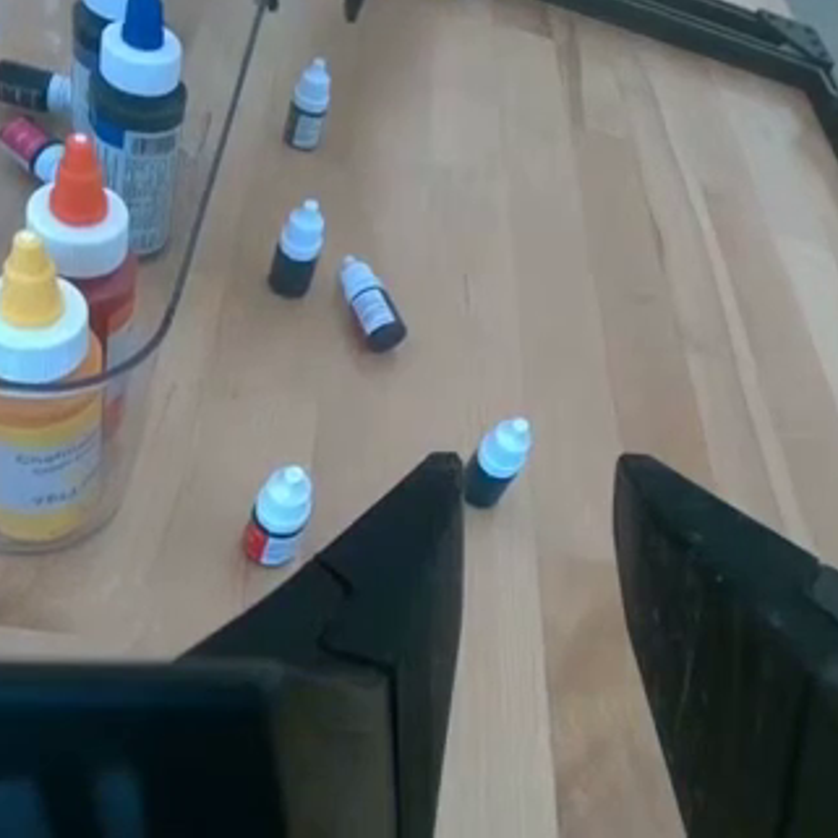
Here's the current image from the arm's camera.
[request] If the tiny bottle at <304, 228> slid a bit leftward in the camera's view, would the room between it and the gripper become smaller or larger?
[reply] larger
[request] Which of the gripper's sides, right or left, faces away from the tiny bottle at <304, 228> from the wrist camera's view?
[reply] right
